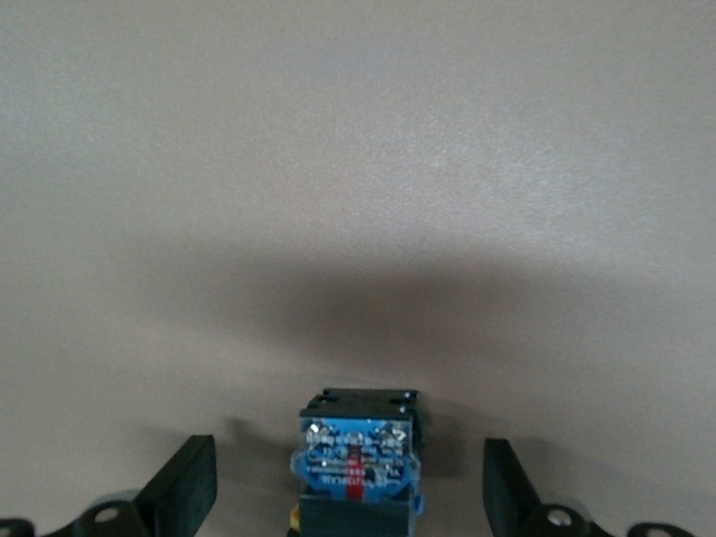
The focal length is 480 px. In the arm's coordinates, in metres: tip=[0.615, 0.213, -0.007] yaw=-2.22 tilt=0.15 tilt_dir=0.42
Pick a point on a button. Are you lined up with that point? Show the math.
Button: at (356, 463)
Going straight down, the gripper lands at: (354, 452)
Offset right in the image ≈ 0.007 m
Offset up in the image ≈ 0.012 m, after correcting for the viewing angle (in raw pixels, the point is below the landing spot)
Image right, in the arm's axes = (cos(yaw), sin(yaw)) = (cos(-2.22), sin(-2.22)) = (-0.605, -0.797)
Image up, in the arm's axes = (-sin(yaw), cos(yaw)) = (0.797, -0.605)
Move = offset right · image right + offset up · image up = 0.007 · (-0.605, -0.797) + 0.012 · (0.797, -0.605) = (0.005, -0.013) m
Target = tip + move = (0.615, 0.213) + (0.005, -0.013) = (0.620, 0.200) m
Distance to move = √(0.005² + (-0.013)²) = 0.014 m
Lined up (within 0.02 m)? 0.014 < 0.02, so yes
